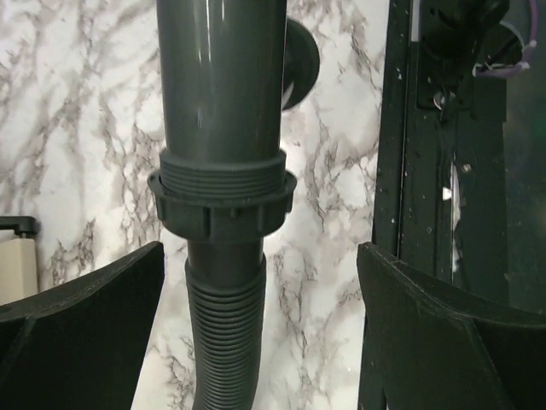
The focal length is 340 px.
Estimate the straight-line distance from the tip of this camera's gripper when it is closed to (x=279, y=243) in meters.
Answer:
0.281

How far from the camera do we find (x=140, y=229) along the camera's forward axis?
0.453 metres

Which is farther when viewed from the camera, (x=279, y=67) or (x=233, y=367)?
(x=233, y=367)

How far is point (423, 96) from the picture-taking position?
45.7 cm

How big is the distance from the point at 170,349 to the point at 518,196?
0.471 m

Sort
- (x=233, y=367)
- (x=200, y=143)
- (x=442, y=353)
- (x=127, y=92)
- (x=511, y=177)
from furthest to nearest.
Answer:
(x=127, y=92) > (x=511, y=177) > (x=233, y=367) > (x=200, y=143) > (x=442, y=353)

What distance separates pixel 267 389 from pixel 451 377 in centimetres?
36.3

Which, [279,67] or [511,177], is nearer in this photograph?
[279,67]

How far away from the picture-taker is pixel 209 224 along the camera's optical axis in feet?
0.434

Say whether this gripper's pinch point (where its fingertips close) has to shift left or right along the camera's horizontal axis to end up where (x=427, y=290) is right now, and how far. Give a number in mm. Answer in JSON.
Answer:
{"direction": "right", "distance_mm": 48}

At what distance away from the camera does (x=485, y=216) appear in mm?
409

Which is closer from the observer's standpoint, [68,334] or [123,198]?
[68,334]

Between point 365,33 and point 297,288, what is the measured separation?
0.385 meters

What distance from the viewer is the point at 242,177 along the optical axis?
127 millimetres

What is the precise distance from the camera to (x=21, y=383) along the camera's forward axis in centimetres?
6.6

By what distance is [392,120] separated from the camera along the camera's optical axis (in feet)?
1.508

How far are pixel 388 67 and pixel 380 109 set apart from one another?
0.071 meters

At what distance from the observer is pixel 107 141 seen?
49.4 centimetres

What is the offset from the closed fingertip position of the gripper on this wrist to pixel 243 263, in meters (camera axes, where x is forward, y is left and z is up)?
(0.010, 0.009, -0.007)

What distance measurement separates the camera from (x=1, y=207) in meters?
0.484

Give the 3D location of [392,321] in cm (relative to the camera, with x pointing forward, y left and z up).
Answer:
(10.6, -3.7, -3.6)

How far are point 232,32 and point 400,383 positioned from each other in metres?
0.123

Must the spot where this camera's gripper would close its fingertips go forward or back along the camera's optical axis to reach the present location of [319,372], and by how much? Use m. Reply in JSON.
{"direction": "forward", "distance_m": 0.236}

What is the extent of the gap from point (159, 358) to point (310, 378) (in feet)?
0.602

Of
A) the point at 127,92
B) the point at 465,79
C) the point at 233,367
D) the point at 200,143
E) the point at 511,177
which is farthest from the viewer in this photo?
the point at 127,92

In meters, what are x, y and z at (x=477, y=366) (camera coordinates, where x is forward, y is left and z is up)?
(0.062, -0.038, -0.029)

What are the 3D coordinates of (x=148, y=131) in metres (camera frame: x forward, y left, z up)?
(0.491, 0.186, 0.115)
